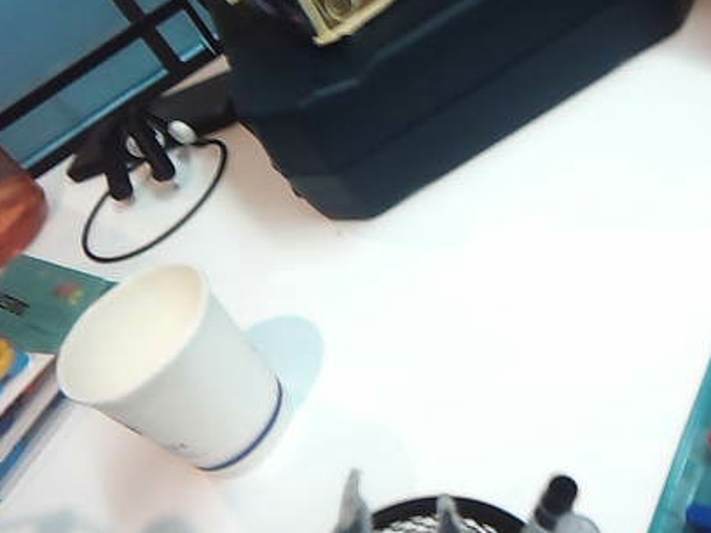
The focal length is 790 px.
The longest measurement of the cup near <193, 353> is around 9.5 cm.
